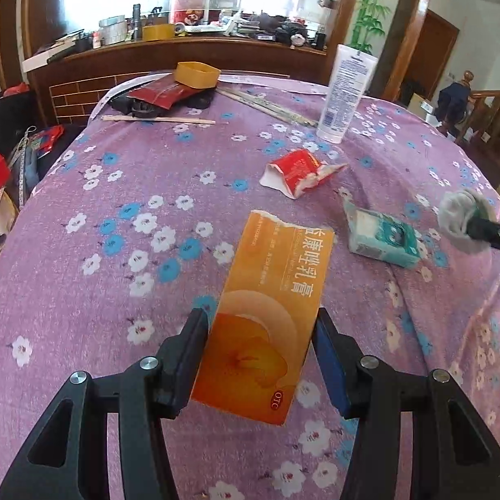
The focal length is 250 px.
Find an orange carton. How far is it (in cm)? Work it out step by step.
Position in the image: (257, 344)
Endpoints: (219, 304), (312, 330)
Size in pixels = sqrt((312 - 219)**2 + (330 - 304)**2) = 97 px
Actual size ~ 4.5 cm
Distance = focal length * actual size / size in pixels = 250 * 4.5 / 97 = 11.6 cm
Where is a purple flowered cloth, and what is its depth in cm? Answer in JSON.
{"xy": [126, 237], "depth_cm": 20.7}
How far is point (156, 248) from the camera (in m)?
0.21
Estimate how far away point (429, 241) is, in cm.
26.7
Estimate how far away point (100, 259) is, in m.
0.19
